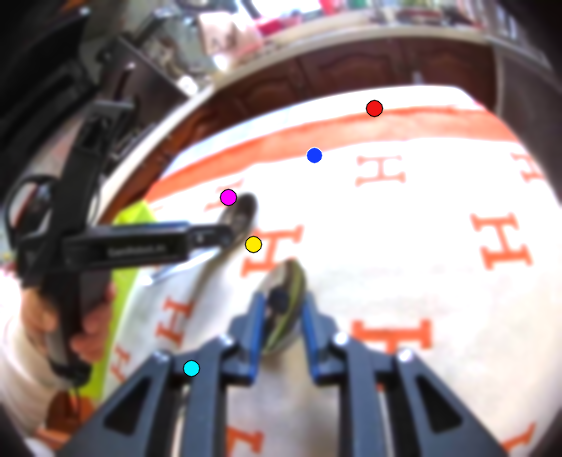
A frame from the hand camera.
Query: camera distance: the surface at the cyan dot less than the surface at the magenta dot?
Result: yep
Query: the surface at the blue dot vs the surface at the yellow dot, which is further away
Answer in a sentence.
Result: Of the surface at the blue dot and the surface at the yellow dot, the more distant from the viewpoint is the surface at the blue dot.
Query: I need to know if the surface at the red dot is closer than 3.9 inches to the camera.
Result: nope
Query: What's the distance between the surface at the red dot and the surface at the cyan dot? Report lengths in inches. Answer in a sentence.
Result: In the real scene, the surface at the red dot and the surface at the cyan dot are separated by 12.9 inches, point to point.
